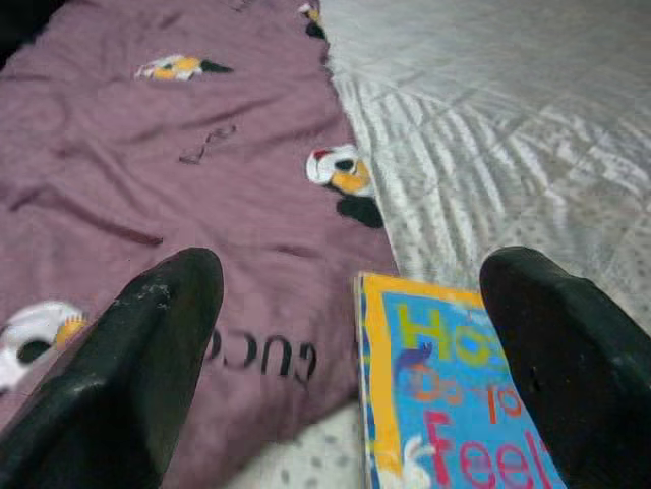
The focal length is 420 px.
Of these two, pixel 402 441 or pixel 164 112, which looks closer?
pixel 402 441

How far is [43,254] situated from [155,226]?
85 mm

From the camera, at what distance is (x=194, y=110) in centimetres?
50.4

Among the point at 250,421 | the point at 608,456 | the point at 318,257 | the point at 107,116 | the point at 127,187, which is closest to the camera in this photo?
the point at 608,456

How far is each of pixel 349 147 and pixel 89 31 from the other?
503mm

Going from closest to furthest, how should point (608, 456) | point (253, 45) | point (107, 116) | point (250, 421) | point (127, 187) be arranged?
1. point (608, 456)
2. point (250, 421)
3. point (127, 187)
4. point (107, 116)
5. point (253, 45)

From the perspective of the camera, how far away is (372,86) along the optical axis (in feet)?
2.101

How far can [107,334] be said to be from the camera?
6.1cm

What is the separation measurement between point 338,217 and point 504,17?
33.50 inches

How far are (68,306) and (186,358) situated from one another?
260 mm

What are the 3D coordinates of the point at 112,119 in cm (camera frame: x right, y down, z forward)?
(-24.9, -14.6, 47.6)

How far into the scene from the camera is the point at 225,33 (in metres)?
0.687

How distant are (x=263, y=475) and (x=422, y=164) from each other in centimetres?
37.7

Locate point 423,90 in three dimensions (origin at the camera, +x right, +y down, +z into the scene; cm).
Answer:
(15.2, -24.3, 64.5)

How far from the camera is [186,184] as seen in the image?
406 millimetres

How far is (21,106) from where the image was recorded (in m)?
0.490

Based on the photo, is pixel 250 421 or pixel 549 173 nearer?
pixel 250 421

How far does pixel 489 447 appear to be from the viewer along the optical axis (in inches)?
9.99

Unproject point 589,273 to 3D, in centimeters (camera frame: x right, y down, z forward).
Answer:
(25.1, 2.7, 39.1)

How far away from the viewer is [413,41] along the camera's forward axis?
793 millimetres

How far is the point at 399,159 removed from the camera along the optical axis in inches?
19.89

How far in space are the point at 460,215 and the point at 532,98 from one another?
353 mm

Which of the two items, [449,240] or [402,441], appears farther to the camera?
[449,240]
